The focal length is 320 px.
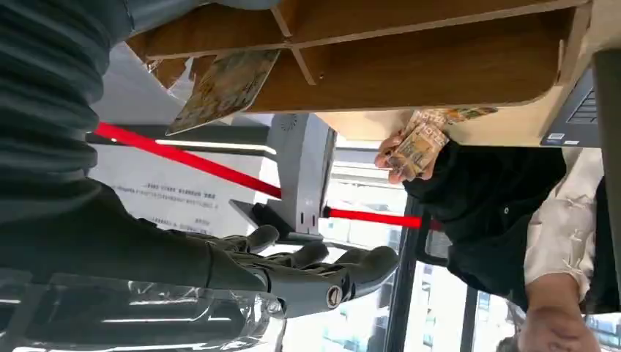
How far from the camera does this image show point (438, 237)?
112.6cm

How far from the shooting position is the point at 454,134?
1.853 ft
